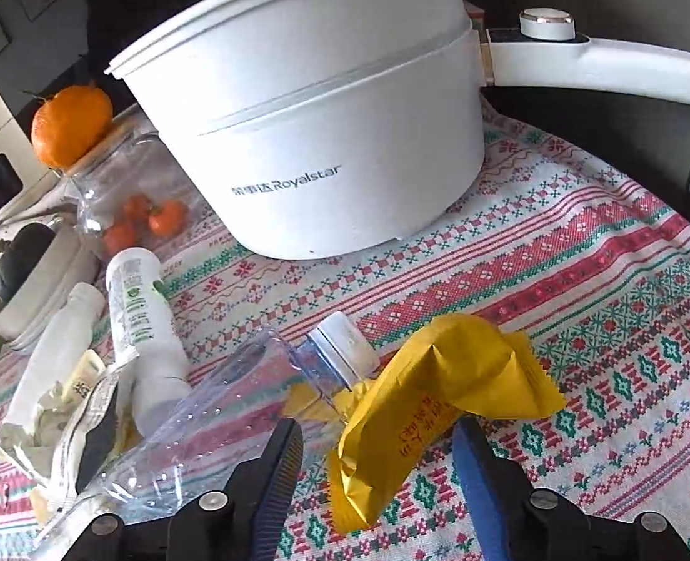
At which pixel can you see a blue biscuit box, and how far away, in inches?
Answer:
Not in view
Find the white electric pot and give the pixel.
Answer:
(313,138)
